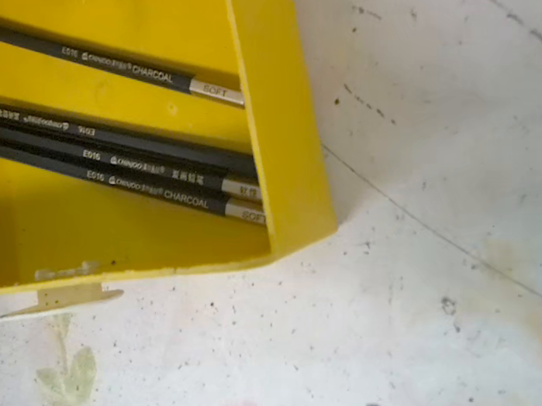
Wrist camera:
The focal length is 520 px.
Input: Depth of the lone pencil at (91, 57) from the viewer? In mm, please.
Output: 212 millimetres
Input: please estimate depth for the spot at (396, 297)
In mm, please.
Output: 176 millimetres
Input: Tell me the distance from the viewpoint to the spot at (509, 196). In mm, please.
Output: 162 millimetres
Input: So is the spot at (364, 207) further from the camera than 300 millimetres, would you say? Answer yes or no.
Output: No
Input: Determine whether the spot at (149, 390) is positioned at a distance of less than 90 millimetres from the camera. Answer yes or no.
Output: No
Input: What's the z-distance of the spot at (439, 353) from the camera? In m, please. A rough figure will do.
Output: 0.17 metres
